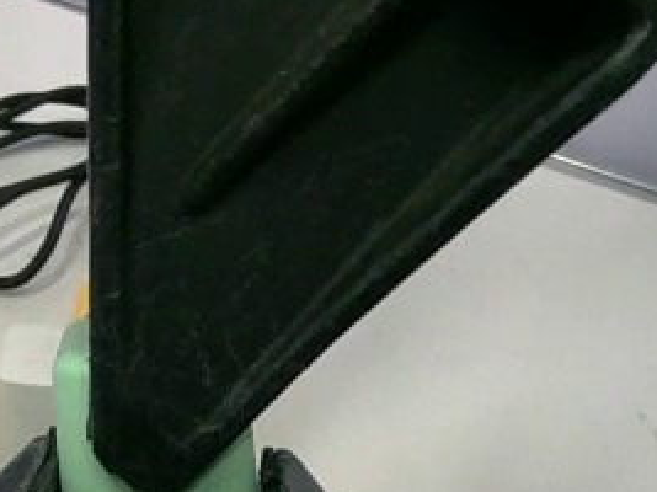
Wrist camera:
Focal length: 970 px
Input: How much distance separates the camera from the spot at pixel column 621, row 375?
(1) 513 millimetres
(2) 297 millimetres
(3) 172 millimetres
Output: 1
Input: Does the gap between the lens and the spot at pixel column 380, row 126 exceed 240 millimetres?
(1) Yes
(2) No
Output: 2
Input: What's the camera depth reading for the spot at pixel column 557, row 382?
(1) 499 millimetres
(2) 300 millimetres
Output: 1
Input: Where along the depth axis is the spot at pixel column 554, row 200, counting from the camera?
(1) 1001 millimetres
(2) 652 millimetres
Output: 2
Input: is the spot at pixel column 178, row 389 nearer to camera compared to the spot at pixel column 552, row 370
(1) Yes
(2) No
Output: 1
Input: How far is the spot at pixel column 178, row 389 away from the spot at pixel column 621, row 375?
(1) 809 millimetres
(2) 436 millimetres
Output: 2
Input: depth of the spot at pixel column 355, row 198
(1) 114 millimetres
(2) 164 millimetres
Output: 1
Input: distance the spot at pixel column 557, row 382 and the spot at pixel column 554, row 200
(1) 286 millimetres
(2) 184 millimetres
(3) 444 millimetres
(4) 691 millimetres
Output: 2
